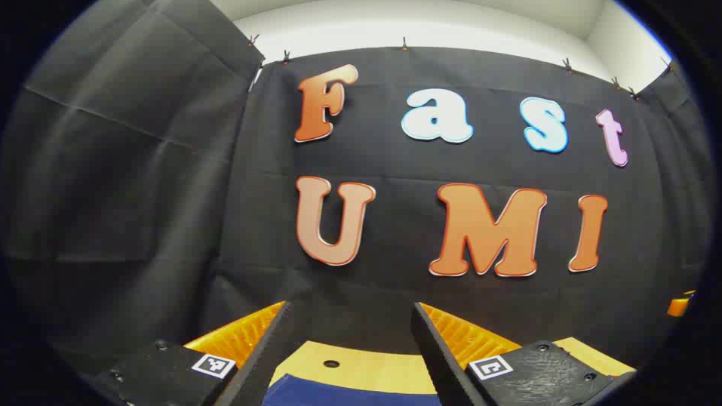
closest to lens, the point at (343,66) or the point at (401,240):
point at (401,240)
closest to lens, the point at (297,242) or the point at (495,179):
point at (495,179)
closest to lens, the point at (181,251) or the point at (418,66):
point at (181,251)
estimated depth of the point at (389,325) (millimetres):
742
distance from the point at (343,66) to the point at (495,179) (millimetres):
762
